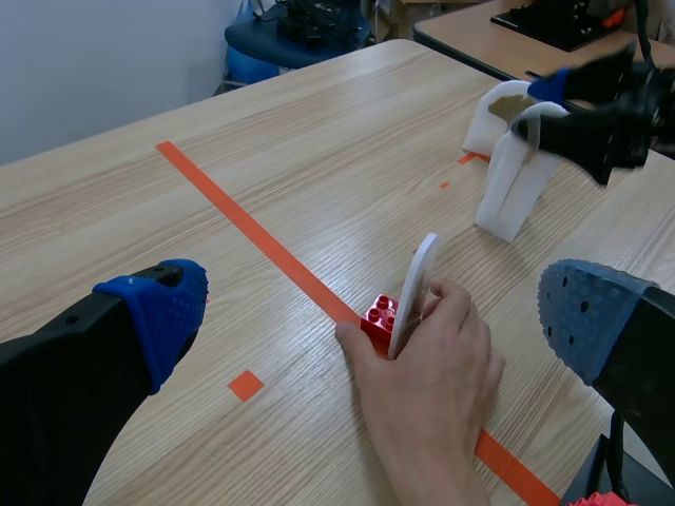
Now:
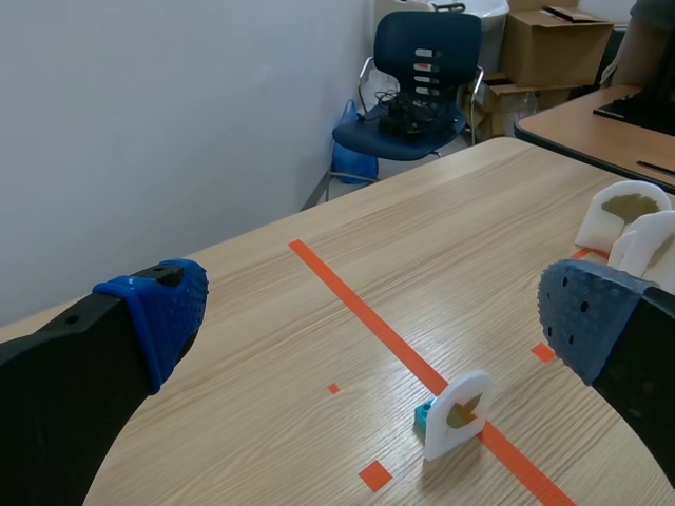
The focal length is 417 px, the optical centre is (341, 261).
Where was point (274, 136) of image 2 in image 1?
[153, 31]
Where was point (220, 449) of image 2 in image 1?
hidden
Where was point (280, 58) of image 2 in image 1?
out of view
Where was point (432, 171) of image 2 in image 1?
[324, 71]
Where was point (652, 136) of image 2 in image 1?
[541, 48]
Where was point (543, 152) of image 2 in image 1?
[440, 57]
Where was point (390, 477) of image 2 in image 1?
[262, 384]
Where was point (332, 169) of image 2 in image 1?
[228, 77]
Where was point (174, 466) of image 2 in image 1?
hidden
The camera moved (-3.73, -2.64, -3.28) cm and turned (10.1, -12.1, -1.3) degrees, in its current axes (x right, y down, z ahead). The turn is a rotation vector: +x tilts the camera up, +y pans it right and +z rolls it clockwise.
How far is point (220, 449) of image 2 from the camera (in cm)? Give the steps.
Match in image 1: hidden, so can't triangulate
Estimated depth ≈ 35.9 cm
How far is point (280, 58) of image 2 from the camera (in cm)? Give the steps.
Match in image 1: out of view, so can't triangulate
Estimated depth ≈ 142.3 cm
